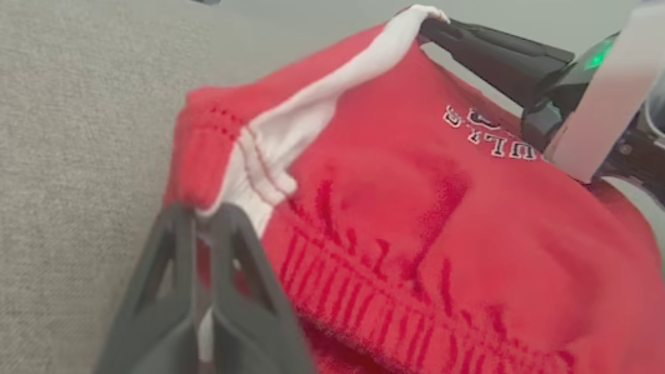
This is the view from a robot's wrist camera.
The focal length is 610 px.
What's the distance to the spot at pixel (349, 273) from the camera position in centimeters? 12.6 centimetres
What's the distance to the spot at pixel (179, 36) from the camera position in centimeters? 27.5 centimetres
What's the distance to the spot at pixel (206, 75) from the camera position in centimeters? 25.3 centimetres
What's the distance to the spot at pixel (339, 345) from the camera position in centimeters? 11.9 centimetres
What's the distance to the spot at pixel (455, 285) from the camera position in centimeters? 13.6 centimetres
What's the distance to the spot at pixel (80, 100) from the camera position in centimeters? 19.0 centimetres
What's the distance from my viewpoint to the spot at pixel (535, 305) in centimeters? 14.4 centimetres
